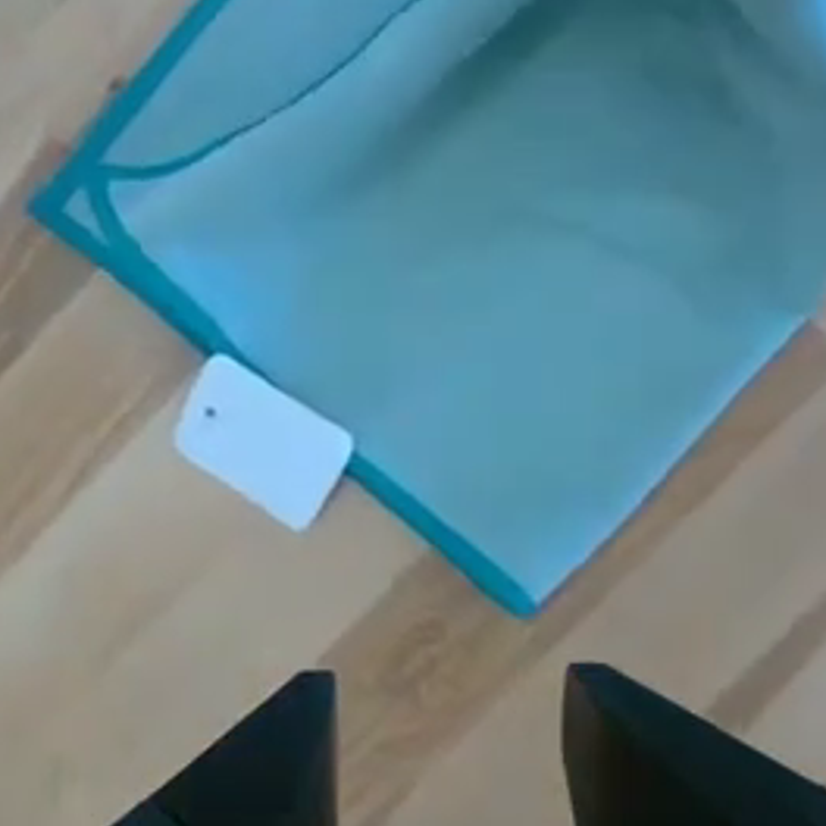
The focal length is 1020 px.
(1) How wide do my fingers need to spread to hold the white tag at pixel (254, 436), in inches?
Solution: Around 1.2 inches
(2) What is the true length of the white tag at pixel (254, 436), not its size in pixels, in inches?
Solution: Around 2.0 inches
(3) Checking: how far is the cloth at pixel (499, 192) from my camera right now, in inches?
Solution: Around 11.6 inches
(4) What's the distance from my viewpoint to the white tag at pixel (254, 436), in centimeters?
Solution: Around 30.4 centimeters
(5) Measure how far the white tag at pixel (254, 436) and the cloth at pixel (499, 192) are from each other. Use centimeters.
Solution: Around 10.1 centimeters
